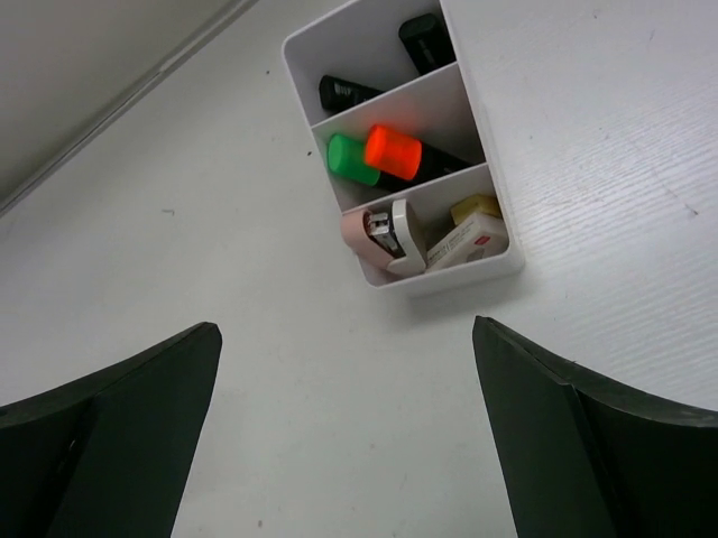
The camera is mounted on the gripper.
Report the distance the green-capped marker lies ahead of the fingertips along the gripper's heading. In millimeters, please. No need to be exact.

145

If you want to line up with the orange-capped, is it a left or a right move?

right

What's the sideways correction so the jaws line up with the green-capped marker, in millimeters? No need to be exact.

4 left

